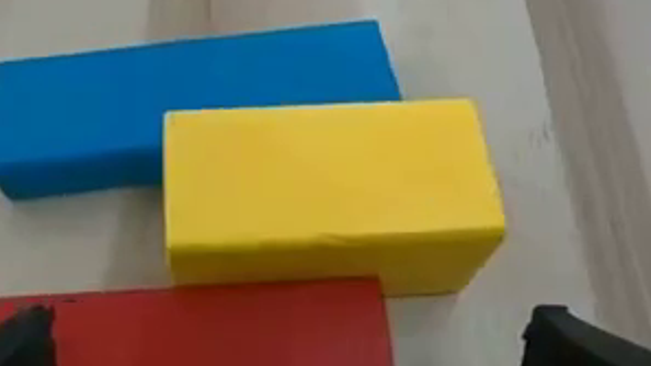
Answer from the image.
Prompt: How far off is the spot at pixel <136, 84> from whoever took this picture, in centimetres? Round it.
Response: It's roughly 15 cm from the lens.

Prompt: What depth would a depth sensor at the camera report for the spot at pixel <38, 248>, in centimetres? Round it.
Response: Roughly 15 cm.

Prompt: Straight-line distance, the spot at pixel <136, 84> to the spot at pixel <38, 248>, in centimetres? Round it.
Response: Estimated: 4 cm.

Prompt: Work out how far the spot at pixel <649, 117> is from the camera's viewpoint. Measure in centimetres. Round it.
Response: About 19 cm from the camera.

